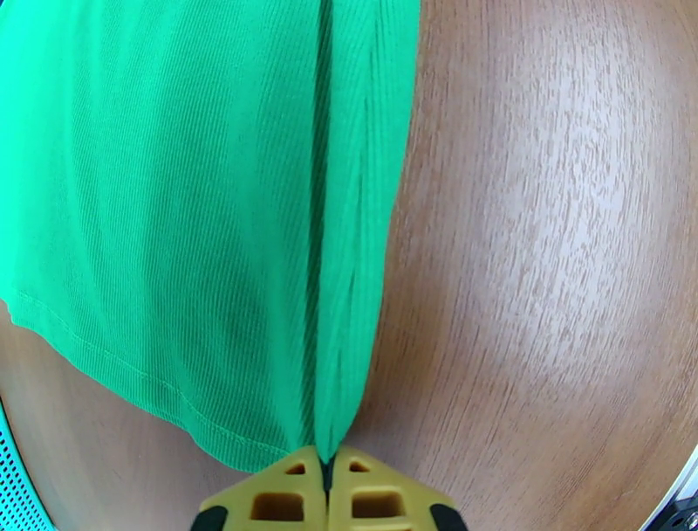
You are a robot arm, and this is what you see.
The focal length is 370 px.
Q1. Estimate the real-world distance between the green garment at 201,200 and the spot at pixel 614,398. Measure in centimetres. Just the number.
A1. 15.5

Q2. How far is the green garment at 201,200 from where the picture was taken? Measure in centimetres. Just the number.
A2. 10.9

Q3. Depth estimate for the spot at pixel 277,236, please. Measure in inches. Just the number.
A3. 4.1

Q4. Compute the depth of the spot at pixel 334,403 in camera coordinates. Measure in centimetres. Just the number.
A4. 10.5

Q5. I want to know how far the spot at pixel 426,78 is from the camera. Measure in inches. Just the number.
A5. 3.5

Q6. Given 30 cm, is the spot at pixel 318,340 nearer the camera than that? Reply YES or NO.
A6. YES

